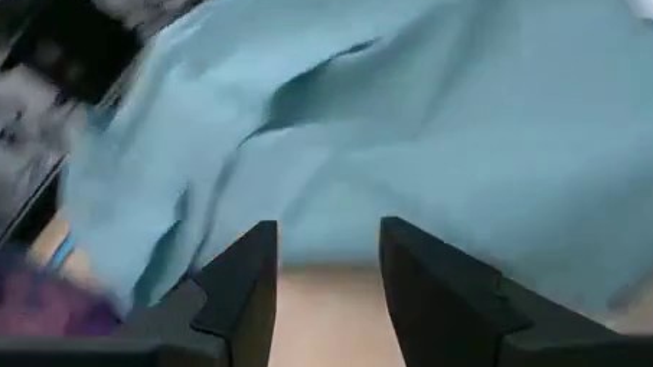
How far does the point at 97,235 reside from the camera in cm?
27.2

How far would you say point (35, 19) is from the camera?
6.635 ft

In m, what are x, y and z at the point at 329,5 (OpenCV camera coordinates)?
(0.001, -0.102, 0.262)

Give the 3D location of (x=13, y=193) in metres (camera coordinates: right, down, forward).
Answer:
(-1.716, 0.058, 2.411)

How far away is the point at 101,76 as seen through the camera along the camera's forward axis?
2309 mm

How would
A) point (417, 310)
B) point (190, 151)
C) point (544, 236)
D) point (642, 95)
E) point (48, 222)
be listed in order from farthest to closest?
point (48, 222) > point (190, 151) > point (642, 95) > point (544, 236) > point (417, 310)

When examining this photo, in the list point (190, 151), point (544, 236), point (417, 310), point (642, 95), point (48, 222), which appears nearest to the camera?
point (417, 310)

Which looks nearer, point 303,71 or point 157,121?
point 303,71

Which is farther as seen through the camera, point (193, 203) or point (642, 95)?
point (193, 203)

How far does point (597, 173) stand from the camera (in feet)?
0.56

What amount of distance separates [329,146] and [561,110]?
0.317 feet

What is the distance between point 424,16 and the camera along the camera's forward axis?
0.23 m

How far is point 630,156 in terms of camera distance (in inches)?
6.84

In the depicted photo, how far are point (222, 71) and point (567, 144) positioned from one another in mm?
184

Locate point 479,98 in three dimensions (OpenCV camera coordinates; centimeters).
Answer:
(6.9, -3.9, 21.7)

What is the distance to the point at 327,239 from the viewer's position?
0.653 ft

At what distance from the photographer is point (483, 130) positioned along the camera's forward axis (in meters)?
0.20

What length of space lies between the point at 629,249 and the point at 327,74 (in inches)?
5.70

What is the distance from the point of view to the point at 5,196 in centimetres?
245.5

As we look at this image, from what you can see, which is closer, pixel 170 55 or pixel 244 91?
pixel 244 91

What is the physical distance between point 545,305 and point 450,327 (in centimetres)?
1.4

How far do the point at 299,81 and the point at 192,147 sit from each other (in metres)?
0.07

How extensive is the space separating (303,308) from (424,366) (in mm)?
135
